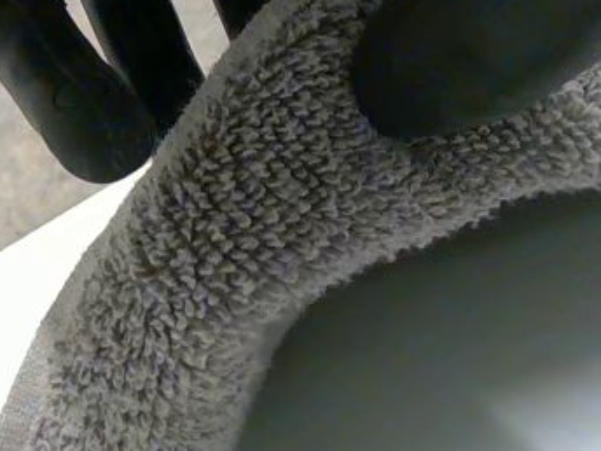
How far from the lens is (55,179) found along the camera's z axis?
2.021 feet

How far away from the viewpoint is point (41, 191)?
616 mm

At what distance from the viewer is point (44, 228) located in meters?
0.619

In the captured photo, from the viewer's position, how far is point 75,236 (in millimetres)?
571
